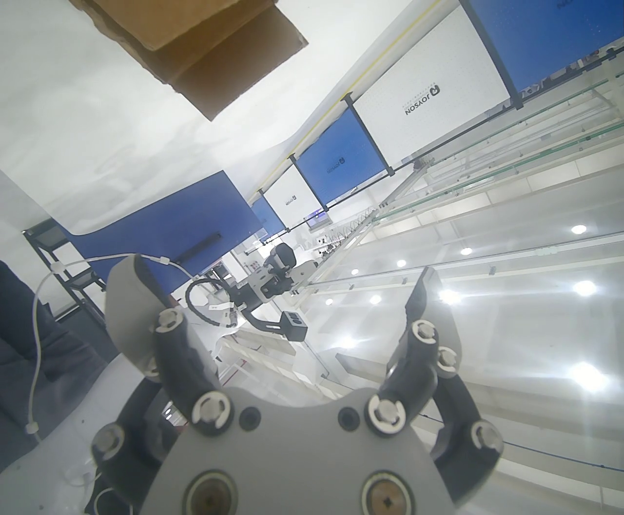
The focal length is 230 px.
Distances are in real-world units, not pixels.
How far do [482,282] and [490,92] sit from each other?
12.282 feet

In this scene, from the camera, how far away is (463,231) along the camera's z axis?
529.6 cm

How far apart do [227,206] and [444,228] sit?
248.63 inches

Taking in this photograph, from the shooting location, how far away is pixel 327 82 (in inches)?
19.68

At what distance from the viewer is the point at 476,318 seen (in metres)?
4.321

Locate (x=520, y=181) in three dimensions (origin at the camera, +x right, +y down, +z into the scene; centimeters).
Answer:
(446.1, -156.0, 453.1)

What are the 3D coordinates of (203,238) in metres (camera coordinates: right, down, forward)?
(-0.262, -0.049, 0.610)

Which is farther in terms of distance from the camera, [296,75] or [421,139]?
[421,139]

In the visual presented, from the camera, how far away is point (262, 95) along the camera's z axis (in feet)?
1.257

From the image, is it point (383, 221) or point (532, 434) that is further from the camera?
point (383, 221)

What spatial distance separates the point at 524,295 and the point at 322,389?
229.12 inches

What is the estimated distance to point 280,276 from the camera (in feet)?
1.280

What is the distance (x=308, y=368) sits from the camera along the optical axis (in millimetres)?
7329

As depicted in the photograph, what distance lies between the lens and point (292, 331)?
41.6cm

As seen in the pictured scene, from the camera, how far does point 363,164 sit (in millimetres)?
3335

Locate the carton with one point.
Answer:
[195, 49]

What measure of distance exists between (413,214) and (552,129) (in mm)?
3213
